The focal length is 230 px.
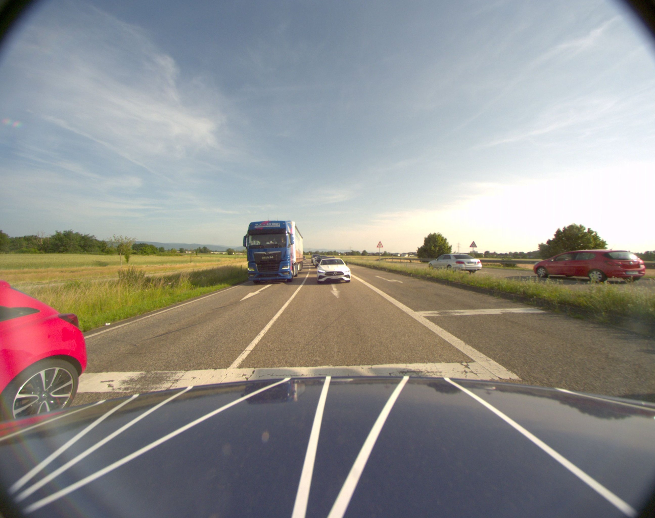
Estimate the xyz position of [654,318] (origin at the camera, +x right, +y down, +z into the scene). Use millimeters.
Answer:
(6130, 1064, 4331)

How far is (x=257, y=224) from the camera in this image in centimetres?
1340

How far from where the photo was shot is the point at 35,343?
2.13 m

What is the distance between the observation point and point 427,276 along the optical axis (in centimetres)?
1384

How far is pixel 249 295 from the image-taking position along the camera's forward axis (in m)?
10.3

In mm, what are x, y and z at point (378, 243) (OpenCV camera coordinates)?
(5793, -2055, 26519)

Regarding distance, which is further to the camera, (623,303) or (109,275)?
(109,275)

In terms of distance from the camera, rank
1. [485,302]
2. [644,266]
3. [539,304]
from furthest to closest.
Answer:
[644,266]
[485,302]
[539,304]

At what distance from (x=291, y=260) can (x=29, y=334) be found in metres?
12.0

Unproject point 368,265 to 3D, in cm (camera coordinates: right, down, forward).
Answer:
(503, 50, 2883)

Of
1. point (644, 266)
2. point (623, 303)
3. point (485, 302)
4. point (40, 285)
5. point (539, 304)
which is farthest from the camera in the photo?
point (40, 285)

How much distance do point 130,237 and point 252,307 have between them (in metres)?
31.7

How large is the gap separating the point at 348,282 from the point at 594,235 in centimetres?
2920

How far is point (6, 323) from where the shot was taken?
2.03 metres

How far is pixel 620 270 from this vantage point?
371 inches

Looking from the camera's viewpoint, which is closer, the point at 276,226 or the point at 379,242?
the point at 276,226

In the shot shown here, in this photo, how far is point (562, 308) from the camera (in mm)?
5746

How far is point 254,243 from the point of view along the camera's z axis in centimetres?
1376

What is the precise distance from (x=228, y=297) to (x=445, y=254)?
38.1m

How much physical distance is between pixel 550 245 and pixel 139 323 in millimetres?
35620

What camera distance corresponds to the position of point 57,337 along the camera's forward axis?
2.34 m

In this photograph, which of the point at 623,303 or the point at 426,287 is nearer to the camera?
the point at 623,303

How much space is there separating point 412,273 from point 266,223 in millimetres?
10218
